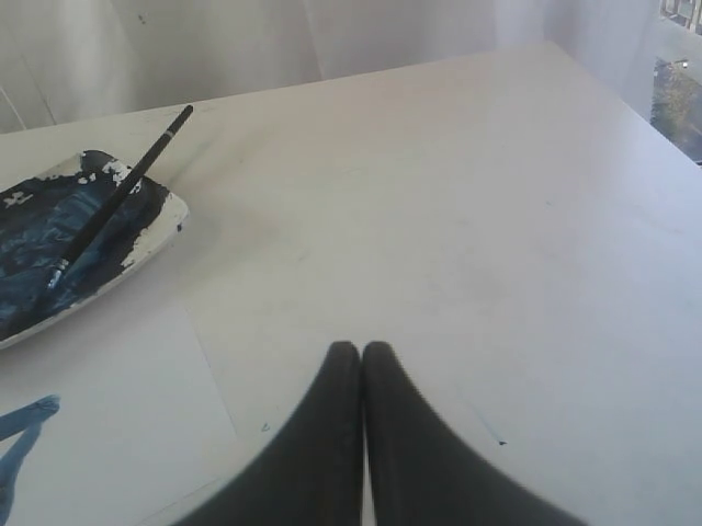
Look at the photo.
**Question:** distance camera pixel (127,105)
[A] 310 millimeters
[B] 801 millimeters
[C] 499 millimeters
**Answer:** [B]

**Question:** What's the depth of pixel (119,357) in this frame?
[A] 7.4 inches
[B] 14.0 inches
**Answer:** [B]

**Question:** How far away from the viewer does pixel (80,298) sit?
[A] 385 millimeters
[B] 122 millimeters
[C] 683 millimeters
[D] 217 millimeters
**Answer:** [A]

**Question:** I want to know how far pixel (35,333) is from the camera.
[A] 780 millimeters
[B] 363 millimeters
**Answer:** [B]

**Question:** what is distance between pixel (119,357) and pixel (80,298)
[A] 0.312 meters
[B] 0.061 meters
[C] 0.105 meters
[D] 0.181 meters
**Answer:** [B]

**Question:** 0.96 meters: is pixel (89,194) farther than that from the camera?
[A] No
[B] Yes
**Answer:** [A]

